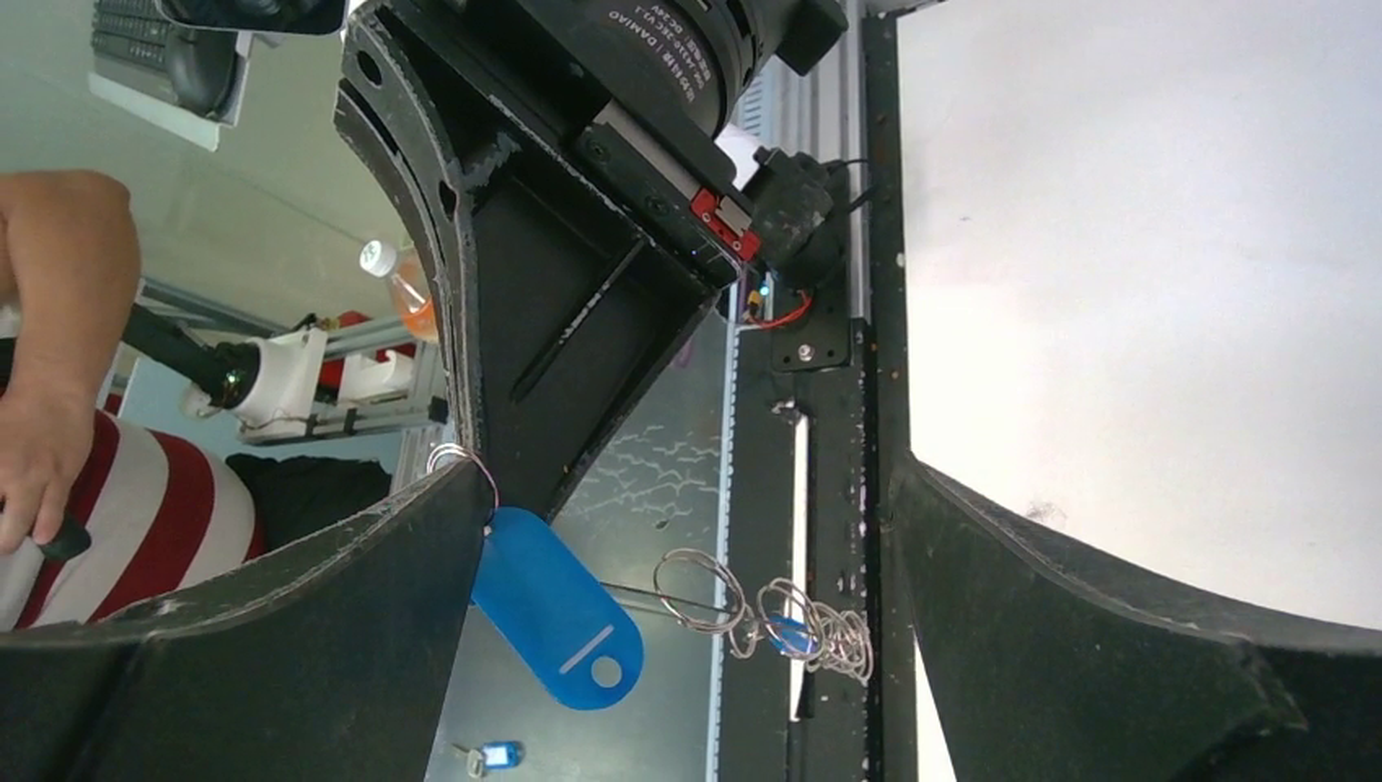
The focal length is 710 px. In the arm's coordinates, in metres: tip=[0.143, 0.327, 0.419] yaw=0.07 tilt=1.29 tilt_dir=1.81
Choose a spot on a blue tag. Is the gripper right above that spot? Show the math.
Blue tag: pixel (540, 595)
Going straight down, the gripper lands at: (993, 594)
Offset right in the picture ≈ -0.026 m
Offset up in the picture ≈ -0.025 m
Picture right, in the arm's axes = (cos(yaw), sin(yaw)) = (cos(0.07), sin(0.07)) = (0.998, 0.070)
Picture up, in the arm's axes = (-sin(yaw), cos(yaw)) = (-0.070, 0.998)
Move = offset right * picture right + offset up * picture up = -0.026 * (0.998, 0.070) + (-0.025) * (-0.070, 0.998) = (-0.024, -0.027) m
Target = tip + move = (0.143, 0.327) + (-0.024, -0.027) = (0.119, 0.300) m
Distance to move = sqrt((-0.024)^2 + (-0.027)^2) = 0.036 m
Lined up (within 0.02 m)? 0.036 >= 0.02, so no
